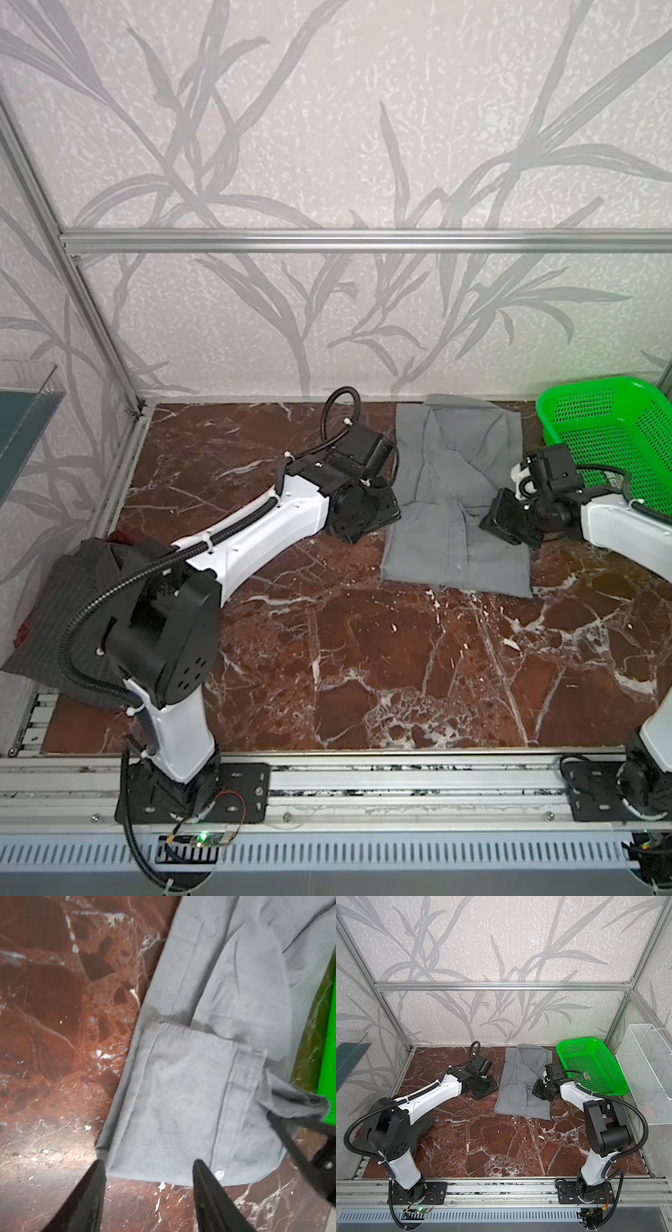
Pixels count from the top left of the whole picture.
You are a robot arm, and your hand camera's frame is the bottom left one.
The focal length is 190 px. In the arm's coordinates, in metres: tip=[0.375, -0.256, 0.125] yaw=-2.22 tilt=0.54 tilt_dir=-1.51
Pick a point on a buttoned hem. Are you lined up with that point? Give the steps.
Buttoned hem: at (216, 1041)
Where the gripper would land: (102, 1102)
Gap right in the image ≈ 0.114 m
Gap up in the image ≈ 0.059 m
Image right, in the arm's axes = (cos(yaw), sin(yaw)) = (cos(-2.22), sin(-2.22)) = (-0.605, -0.797)
Image up, in the arm's axes = (-sin(yaw), cos(yaw)) = (0.797, -0.605)
Move = gap right × image right + gap up × image up = 0.114 × (-0.605, -0.797) + 0.059 × (0.797, -0.605) = (-0.022, -0.127) m
New position = tip + move = (0.375, -0.256) + (-0.022, -0.127) = (0.353, -0.383) m
Distance to move = √((-0.022)² + (-0.127)²) = 0.129 m
Lined up (within 0.02 m)? 0.129 ≥ 0.02, so no
